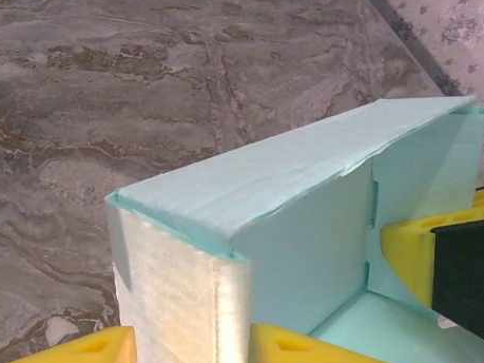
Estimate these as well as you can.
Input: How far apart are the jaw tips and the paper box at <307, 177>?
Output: About 1.8 inches.
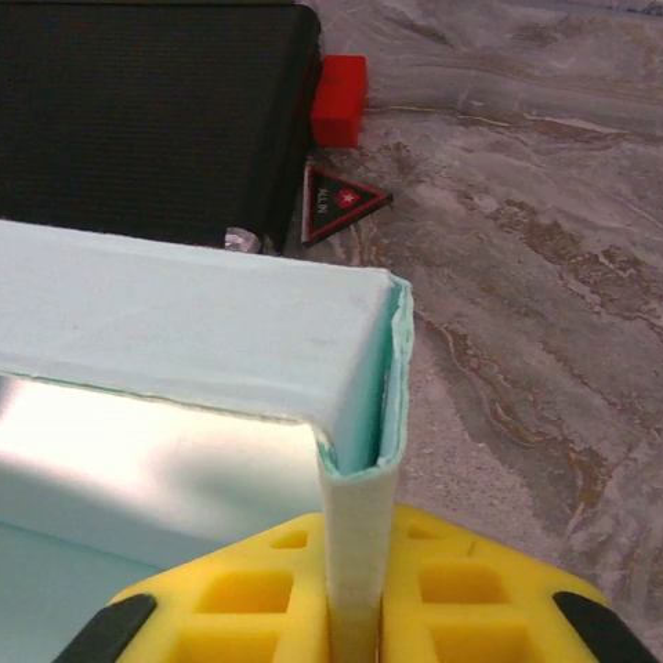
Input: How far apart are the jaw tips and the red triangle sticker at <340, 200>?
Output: About 11.8 inches.
